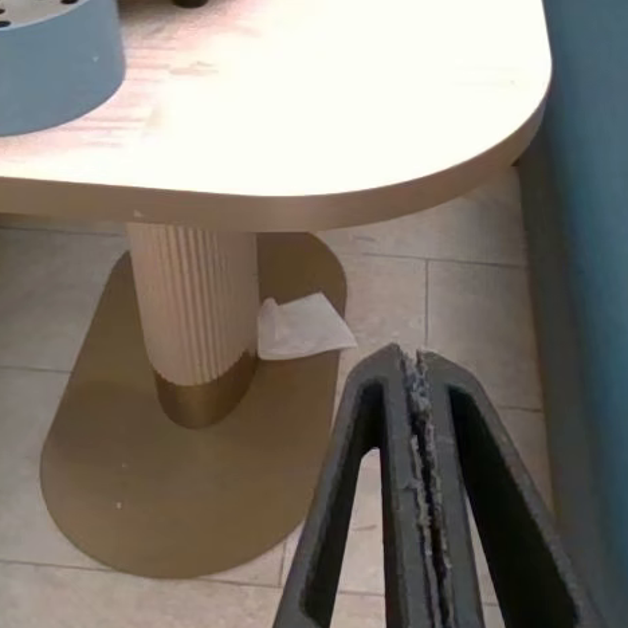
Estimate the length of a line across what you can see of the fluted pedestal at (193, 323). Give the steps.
Real size ≈ 15.7 cm
Edges: (143, 326), (257, 320)
Apparent size = √((257 - 143)² + (326 - 320)²) = 114 px
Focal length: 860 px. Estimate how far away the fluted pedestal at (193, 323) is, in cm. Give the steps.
Distance = focal length × real size / apparent size = 860 × 15.7 / 114 = 118.4 cm
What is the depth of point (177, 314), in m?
1.096
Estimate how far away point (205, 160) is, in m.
0.381
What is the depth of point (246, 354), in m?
1.228
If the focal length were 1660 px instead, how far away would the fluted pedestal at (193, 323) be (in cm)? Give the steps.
Distance = focal length × real size / apparent size = 1660 × 15.7 / 114 = 228.6 cm
